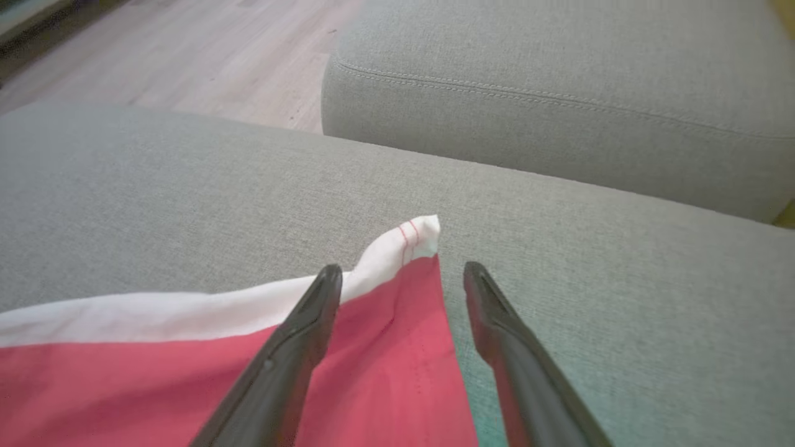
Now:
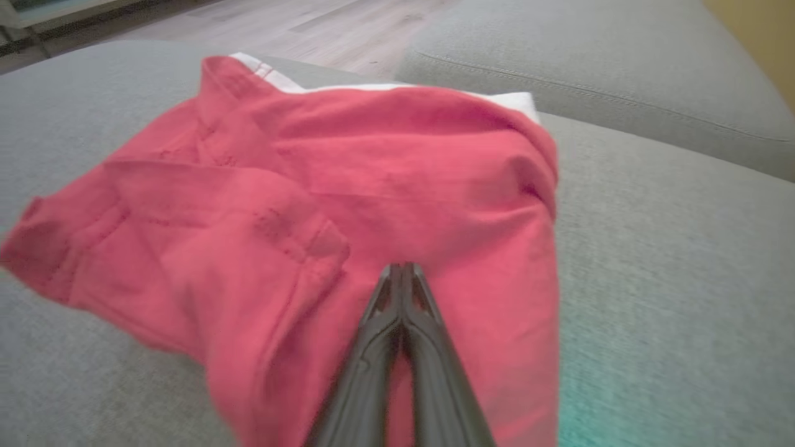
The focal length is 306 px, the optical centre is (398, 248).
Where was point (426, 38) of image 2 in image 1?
[351, 39]
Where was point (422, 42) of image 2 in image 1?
[346, 46]
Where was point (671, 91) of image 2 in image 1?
[649, 86]
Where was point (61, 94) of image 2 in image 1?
out of view
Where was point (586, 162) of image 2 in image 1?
hidden
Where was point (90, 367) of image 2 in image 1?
out of view
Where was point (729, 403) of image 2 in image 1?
out of view
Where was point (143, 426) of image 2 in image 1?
out of view
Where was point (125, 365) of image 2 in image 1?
out of view
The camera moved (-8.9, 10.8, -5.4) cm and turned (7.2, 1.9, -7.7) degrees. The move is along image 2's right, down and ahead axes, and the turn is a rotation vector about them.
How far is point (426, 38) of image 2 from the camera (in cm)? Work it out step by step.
Same point in image 1: (351, 39)
Lens distortion: small
With the camera's turn undone = (351, 39) rotated by (-7.2, -1.9, 7.7) degrees = (368, 86)
Parallax in x = 368 - 426 = -58 px
Pixels from centre = 368 - 398 = -30 px
Depth = (focal length * move right - pixels from centre * move ahead) / parallax = (306 * (-8.9) - (-30) * (-5.4)) / (-58) = (-2723.4 - 162) / (-58) = -2885.4 / (-58) = 49.7 cm
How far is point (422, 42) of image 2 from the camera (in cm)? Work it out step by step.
Same point in image 1: (346, 46)
Lens distortion: small
With the camera's turn undone = (346, 46) rotated by (-7.2, -1.9, 7.7) degrees = (363, 91)
Parallax in x = 363 - 422 = -59 px
Pixels from centre = 363 - 398 = -35 px
Depth = (focal length * move right - pixels from centre * move ahead) / parallax = (306 * (-8.9) - (-35) * (-5.4)) / (-59) = (-2723.4 - 189) / (-59) = -2912.4 / (-59) = 49.4 cm
